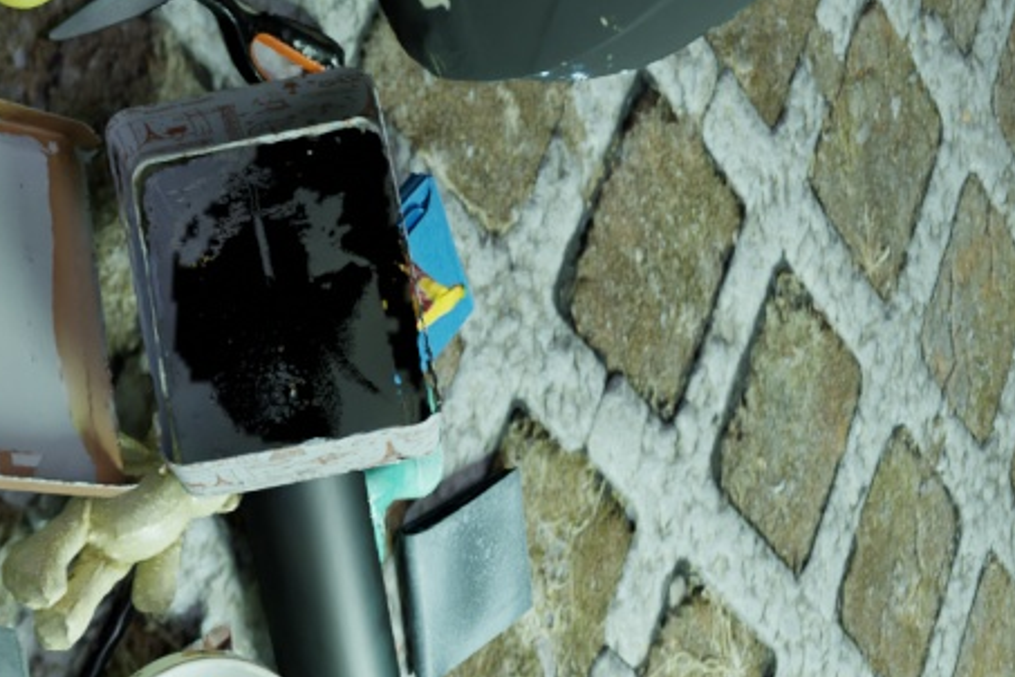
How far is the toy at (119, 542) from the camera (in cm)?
96.6
